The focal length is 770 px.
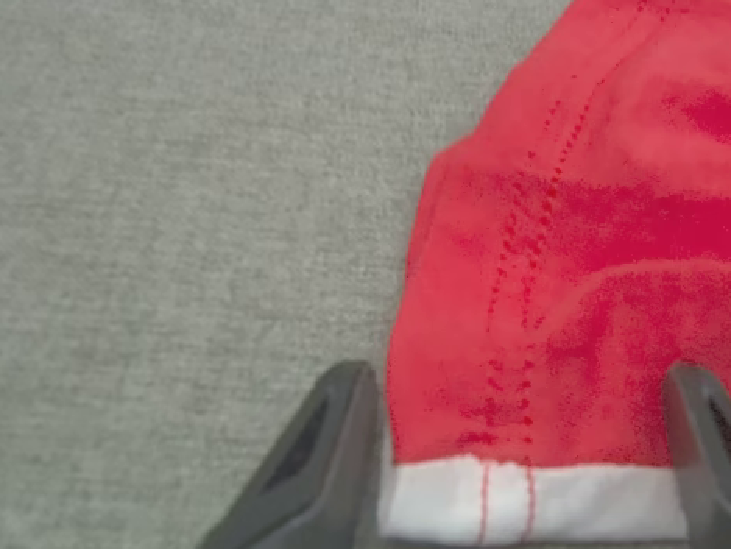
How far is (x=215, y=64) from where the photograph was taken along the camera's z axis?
0.532 feet

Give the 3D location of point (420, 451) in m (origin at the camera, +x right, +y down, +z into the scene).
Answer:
(0.007, 0.024, 0.103)

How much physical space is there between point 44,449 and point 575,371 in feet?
0.235

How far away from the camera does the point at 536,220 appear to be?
123 millimetres

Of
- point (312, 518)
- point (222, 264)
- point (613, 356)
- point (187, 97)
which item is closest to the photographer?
point (312, 518)

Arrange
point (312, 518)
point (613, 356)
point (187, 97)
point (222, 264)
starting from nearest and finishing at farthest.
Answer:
point (312, 518) → point (613, 356) → point (222, 264) → point (187, 97)

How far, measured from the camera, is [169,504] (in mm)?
103

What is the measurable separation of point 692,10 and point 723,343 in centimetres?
8.3

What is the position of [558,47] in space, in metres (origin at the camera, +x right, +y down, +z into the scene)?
(0.037, -0.045, 0.148)

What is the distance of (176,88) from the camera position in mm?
157

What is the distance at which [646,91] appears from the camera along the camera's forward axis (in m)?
0.132

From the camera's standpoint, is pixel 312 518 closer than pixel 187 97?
Yes

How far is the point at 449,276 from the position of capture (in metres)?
0.120

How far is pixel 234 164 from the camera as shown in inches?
5.60

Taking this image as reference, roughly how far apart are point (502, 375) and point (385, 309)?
0.023 m

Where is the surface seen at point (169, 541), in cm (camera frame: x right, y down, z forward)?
(-2.4, 3.3, 9.9)

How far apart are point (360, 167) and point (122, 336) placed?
0.161 feet

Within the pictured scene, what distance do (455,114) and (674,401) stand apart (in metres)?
0.080

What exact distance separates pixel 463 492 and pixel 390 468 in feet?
0.034

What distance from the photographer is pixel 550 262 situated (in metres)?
0.119

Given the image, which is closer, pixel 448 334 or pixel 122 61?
pixel 448 334

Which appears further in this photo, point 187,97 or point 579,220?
point 187,97

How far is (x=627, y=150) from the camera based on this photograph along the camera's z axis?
124 millimetres
